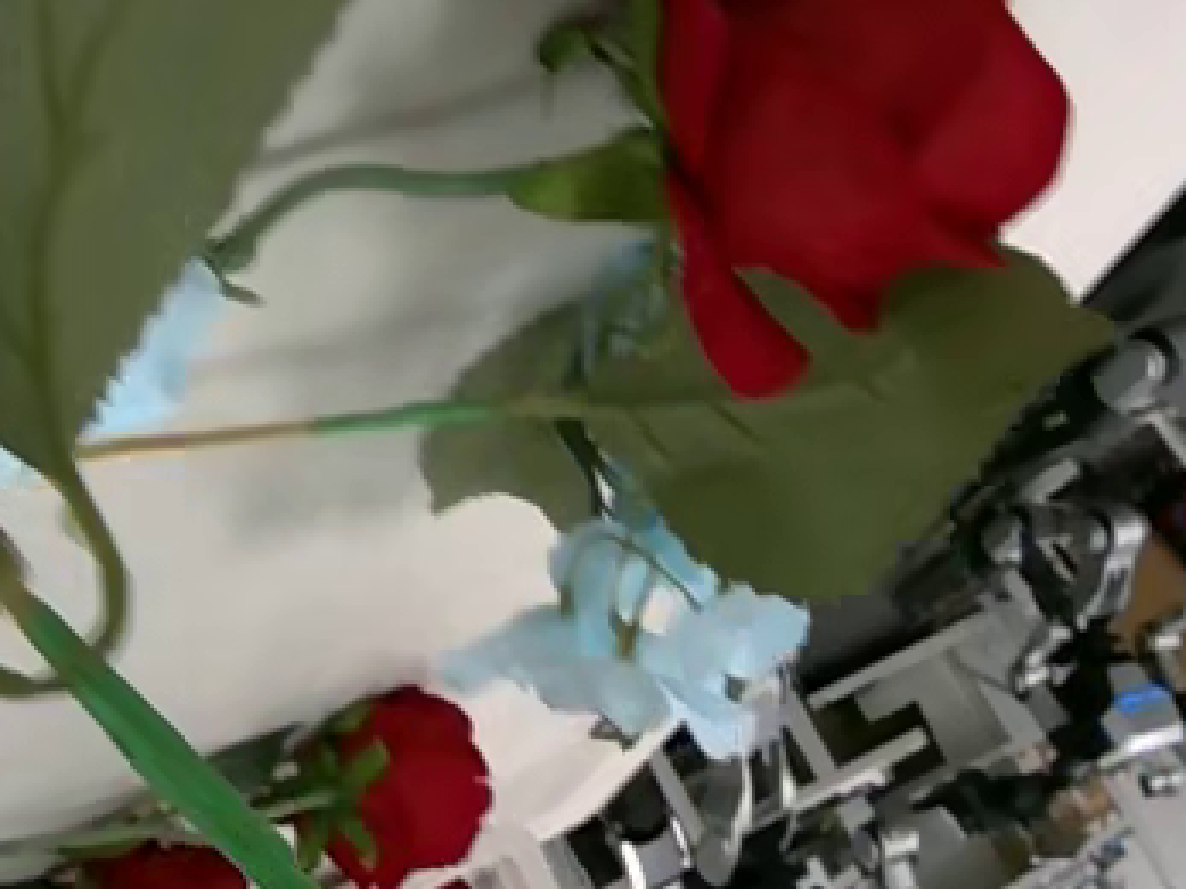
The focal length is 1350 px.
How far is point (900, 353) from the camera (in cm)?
26.0
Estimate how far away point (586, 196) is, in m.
0.222
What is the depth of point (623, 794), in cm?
240.6
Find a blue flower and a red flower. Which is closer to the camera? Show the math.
Blue flower: pixel (634, 624), depth ≈ 32.2 cm
Red flower: pixel (856, 94), depth ≈ 21.0 cm
Compare the depths: 21.0 < 32.2
Answer: red flower
